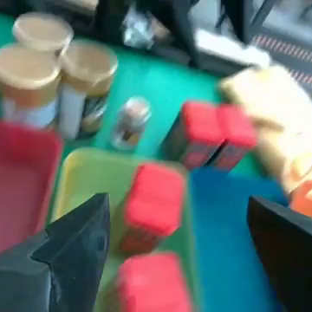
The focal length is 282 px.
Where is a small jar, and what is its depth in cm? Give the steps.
Pixel: (132, 117)
Endpoints: (118, 119), (144, 128)
Size in the image = √((144 − 118)² + (128 − 119)²) = 28 px
Real size ≈ 3.5 cm
Depth = focal length × real size ÷ size in the image = 282 × 3.5 ÷ 28 = 35.2 cm
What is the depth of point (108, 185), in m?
0.31
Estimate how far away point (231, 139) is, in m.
0.34
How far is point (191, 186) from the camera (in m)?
0.33
